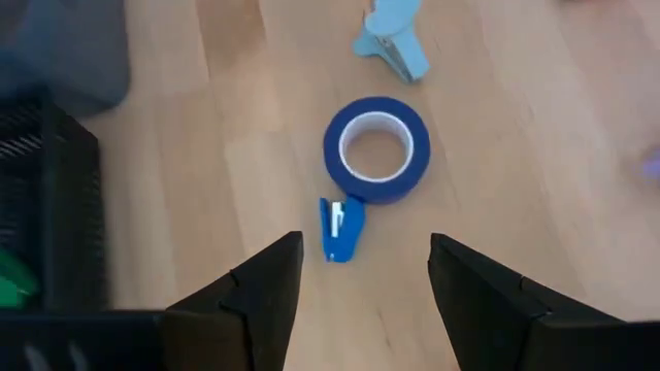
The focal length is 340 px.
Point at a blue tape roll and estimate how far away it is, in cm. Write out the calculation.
Location: (372, 111)
Edges: (376, 97), (376, 203)
Span in pixels = 203 − 97 = 106 px
Real span ≈ 6.3 cm
Distance = focal length × real span ÷ span in pixels = 340 × 6.3 ÷ 106 = 20.2 cm
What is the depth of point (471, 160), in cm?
20.7
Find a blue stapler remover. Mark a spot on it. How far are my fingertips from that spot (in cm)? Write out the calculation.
Where the fingertips would meet: pixel (364, 247), depth ≈ 11.0 cm
Blue stapler remover: pixel (342, 214), depth ≈ 20.1 cm
Ahead = object depth − fingertip depth = 20.1 − 11.0 = 9.1 cm
Right of the fingertips ≈ -0.4 cm
Down from the fingertips ≈ -0.3 cm
Total distance = √(ahead² + right² + down²) = √(9.1² + (-0.4)² + (-0.3)²) = 9.1 cm
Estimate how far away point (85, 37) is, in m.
0.211
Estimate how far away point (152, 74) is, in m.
0.250
